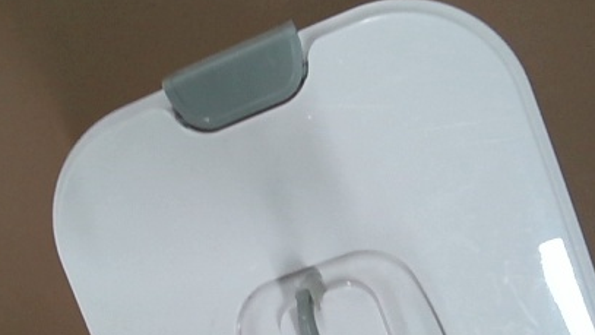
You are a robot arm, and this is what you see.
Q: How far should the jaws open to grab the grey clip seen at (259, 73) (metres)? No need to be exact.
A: 0.03 metres.
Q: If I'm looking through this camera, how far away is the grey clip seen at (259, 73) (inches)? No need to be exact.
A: 10 inches.
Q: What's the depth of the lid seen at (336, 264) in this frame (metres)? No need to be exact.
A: 0.26 metres.
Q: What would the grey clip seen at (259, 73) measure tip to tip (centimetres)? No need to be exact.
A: 6 centimetres.
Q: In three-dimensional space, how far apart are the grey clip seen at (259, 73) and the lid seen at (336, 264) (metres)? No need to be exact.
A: 0.09 metres.
